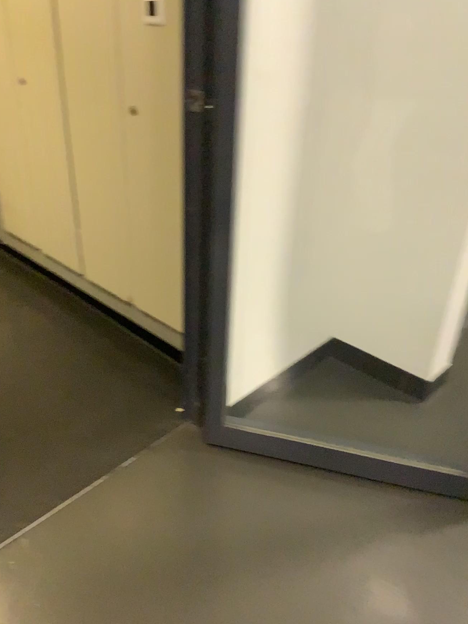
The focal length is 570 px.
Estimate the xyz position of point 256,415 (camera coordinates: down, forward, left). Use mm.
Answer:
(373, 2036, -80)

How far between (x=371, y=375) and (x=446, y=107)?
1.07 meters

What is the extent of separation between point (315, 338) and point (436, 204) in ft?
2.47

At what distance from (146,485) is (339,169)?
129cm

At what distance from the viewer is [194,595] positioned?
1472 mm

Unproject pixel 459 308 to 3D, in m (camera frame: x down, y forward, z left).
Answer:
(-0.01, 2.51, -1.00)

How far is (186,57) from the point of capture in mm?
1436

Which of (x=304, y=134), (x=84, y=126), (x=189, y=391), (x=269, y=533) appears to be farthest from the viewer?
(x=84, y=126)

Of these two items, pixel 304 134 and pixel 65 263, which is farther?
pixel 65 263

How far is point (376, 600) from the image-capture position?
1479 mm

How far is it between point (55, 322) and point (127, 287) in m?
0.50

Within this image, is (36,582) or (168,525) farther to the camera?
(168,525)

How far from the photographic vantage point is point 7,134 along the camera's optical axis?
257 centimetres

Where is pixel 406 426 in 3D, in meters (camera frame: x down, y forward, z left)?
(0.42, 2.08, -0.63)

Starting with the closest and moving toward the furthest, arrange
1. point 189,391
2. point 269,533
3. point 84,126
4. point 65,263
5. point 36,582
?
point 36,582, point 269,533, point 189,391, point 84,126, point 65,263

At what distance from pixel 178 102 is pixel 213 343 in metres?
0.71

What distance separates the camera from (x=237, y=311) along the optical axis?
191 centimetres

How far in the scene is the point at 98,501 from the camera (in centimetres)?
171

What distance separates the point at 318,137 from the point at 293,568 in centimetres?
135

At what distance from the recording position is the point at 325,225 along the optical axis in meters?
2.18

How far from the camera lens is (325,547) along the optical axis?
5.30 ft

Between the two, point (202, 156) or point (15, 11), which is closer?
point (202, 156)

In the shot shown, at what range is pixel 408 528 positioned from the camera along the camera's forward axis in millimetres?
1685
